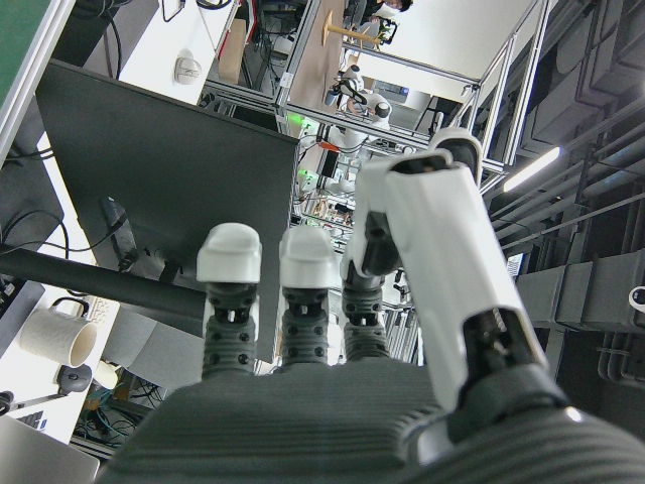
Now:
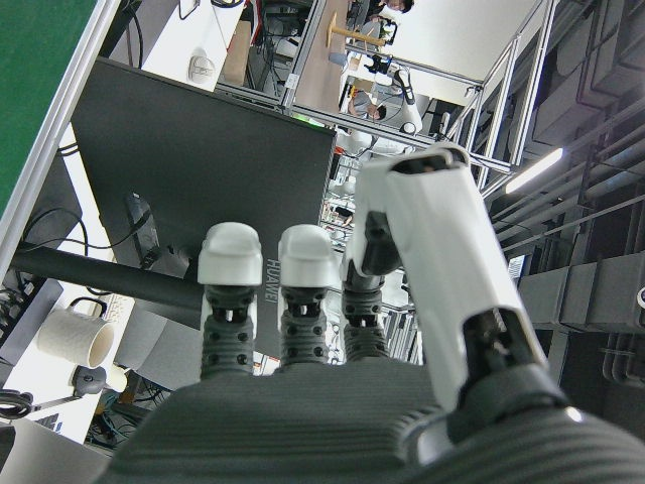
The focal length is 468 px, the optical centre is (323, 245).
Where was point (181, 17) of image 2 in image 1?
[165, 20]
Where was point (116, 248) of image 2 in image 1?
[94, 250]
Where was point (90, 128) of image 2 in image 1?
[64, 134]
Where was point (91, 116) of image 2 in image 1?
[63, 122]
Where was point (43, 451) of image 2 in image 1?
[24, 448]
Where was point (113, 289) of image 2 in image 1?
[89, 291]
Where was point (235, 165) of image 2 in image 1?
[204, 171]
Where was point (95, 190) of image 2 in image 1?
[71, 193]
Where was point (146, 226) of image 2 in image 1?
[123, 228]
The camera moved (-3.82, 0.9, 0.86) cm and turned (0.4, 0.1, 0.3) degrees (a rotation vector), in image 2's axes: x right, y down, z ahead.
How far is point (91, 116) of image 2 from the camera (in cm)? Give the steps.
Same point in image 1: (63, 122)
Lens distortion: small
With the camera's turn undone = (63, 122) rotated by (-0.4, -0.1, -0.3) degrees = (62, 127)
Shift in x = 62 - 91 = -29 px
Pixels from centre = 62 - 323 = -261 px
Depth = (focal length * move right - pixels from centre * move ahead) / shift = (468 * (-3.82) - (-261) * 0.86) / (-29) = (-1787.76 - (-224.46)) / (-29) = -1563.3 / (-29) = 53.9 cm
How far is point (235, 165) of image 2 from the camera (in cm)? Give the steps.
Same point in image 1: (204, 171)
Lens distortion: small
With the camera's turn undone = (204, 171) rotated by (-0.4, -0.1, -0.3) degrees = (203, 175)
Shift in x = 203 - 235 = -32 px
Pixels from centre = 203 - 323 = -120 px
Depth = (focal length * move right - pixels from centre * move ahead) / shift = (468 * (-3.82) - (-120) * 0.86) / (-32) = (-1787.76 - (-103.2)) / (-32) = -1684.56 / (-32) = 52.6 cm
